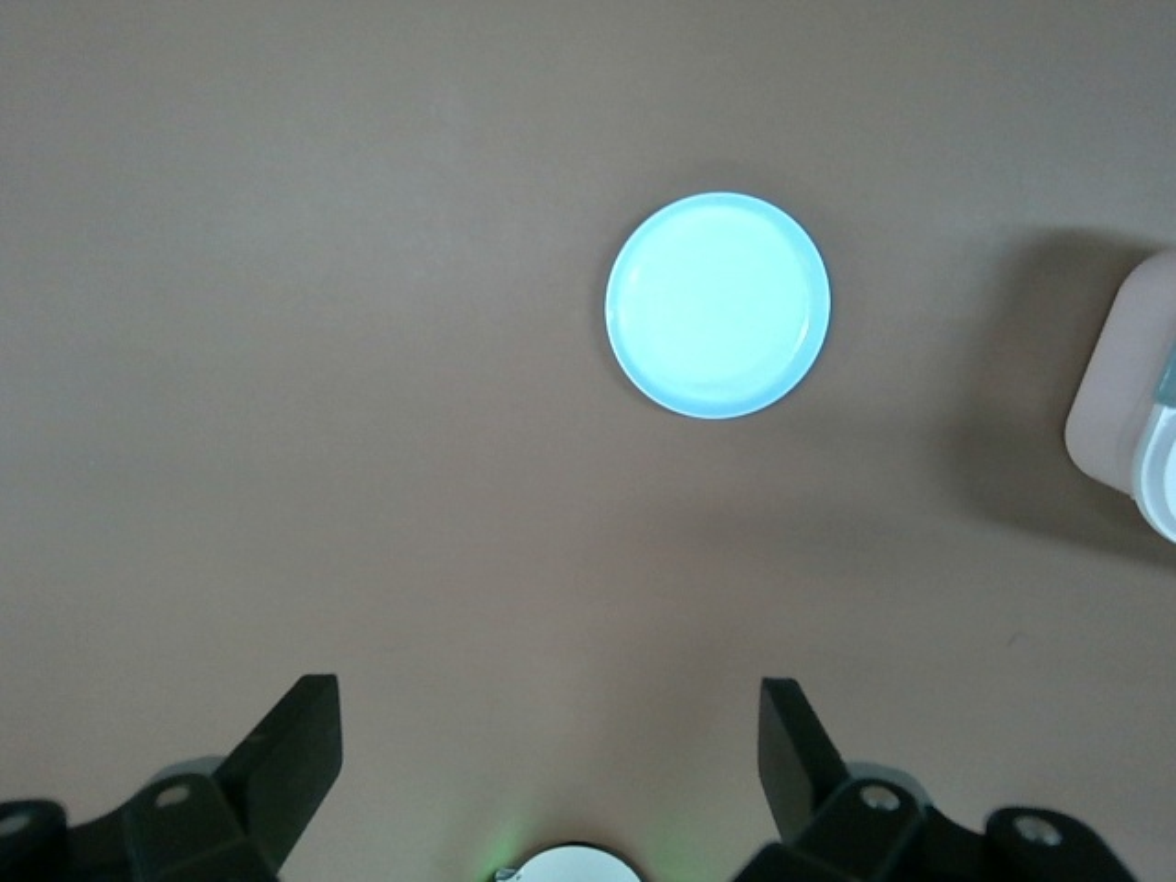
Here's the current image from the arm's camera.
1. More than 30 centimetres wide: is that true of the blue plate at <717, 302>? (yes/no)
No
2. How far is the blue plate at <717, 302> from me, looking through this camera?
Roughly 60.5 centimetres from the viewpoint.
